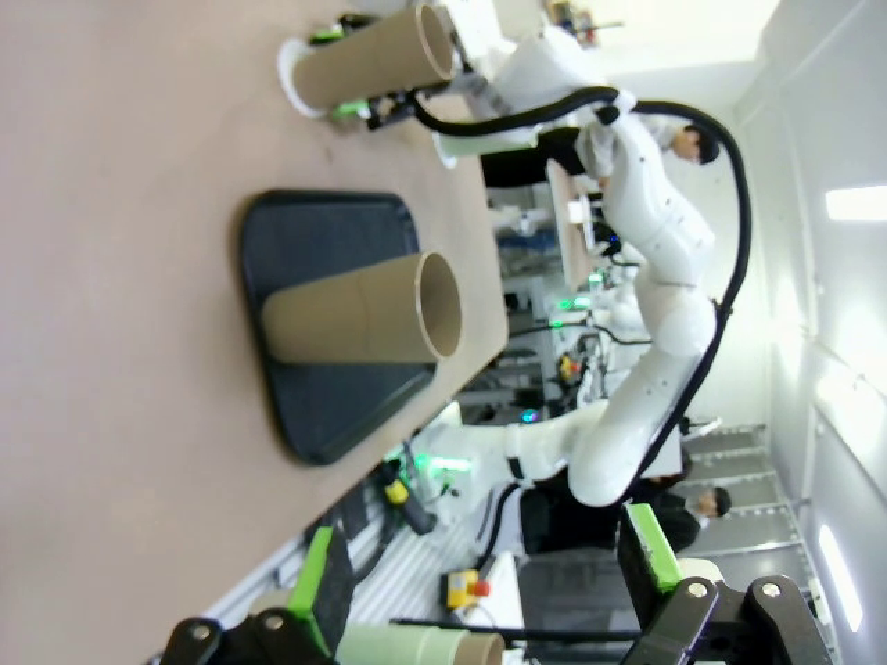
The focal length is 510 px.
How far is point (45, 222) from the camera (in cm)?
23.6
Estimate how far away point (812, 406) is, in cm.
347.4
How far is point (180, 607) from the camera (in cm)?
29.8
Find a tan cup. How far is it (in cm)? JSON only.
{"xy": [361, 319], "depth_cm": 36.5}
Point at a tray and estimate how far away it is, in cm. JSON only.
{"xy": [326, 236], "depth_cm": 51.7}
